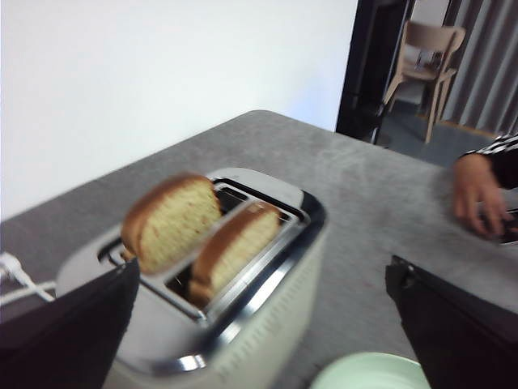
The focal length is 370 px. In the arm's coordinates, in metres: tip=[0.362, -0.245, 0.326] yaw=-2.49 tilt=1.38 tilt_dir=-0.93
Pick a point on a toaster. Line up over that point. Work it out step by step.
Toaster: pixel (231, 344)
Where the gripper would land: below the picture
Offset right in the picture ≈ -0.019 m
Offset up in the picture ≈ 0.072 m
Picture right, in the arm's axes = (cos(yaw), sin(yaw)) = (cos(-2.49), sin(-2.49)) = (-0.795, -0.606)
Picture up, in the arm's axes = (-sin(yaw), cos(yaw)) = (0.606, -0.795)
Move = offset right × picture right + offset up × picture up = -0.019 × (-0.795, -0.606) + 0.072 × (0.606, -0.795) = (0.059, -0.046) m
Target = tip + move = (0.362, -0.245) + (0.059, -0.046) = (0.421, -0.291) m
Distance to move = √(0.059² + (-0.046)²) = 0.075 m
Lined up already (within 0.02 m)? 0.075 ≥ 0.02, so no
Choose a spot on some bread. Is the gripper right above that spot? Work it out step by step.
Bread: pixel (166, 223)
Where the gripper would land: below the picture
Offset right in the picture ≈ -0.083 m
Offset up in the picture ≈ 0.164 m
Picture right, in the arm's axes = (cos(yaw), sin(yaw)) = (cos(-2.49), sin(-2.49)) = (-0.795, -0.606)
Picture up, in the arm's axes = (-sin(yaw), cos(yaw)) = (0.606, -0.795)
Move = offset right × picture right + offset up × picture up = -0.083 × (-0.795, -0.606) + 0.164 × (0.606, -0.795) = (0.165, -0.080) m
Target = tip + move = (0.362, -0.245) + (0.165, -0.080) = (0.527, -0.325) m
Distance to move = √(0.165² + (-0.080)²) = 0.183 m
Lined up (within 0.02 m)? 0.183 ≥ 0.02, so no
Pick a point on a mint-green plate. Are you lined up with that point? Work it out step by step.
Mint-green plate: pixel (364, 370)
Where the gripper would land: below the picture
Offset right in the picture ≈ 0.124 m
Offset up in the picture ≈ 0.156 m
Picture right, in the arm's axes = (cos(yaw), sin(yaw)) = (cos(-2.49), sin(-2.49)) = (-0.795, -0.606)
Picture up, in the arm's axes = (-sin(yaw), cos(yaw)) = (0.606, -0.795)
Move = offset right × picture right + offset up × picture up = 0.124 × (-0.795, -0.606) + 0.156 × (0.606, -0.795) = (-0.004, -0.199) m
Target = tip + move = (0.362, -0.245) + (-0.004, -0.199) = (0.358, -0.444) m
Distance to move = √((-0.004)² + (-0.199)²) = 0.199 m
Lined up (within 0.02 m)? 0.199 ≥ 0.02, so no
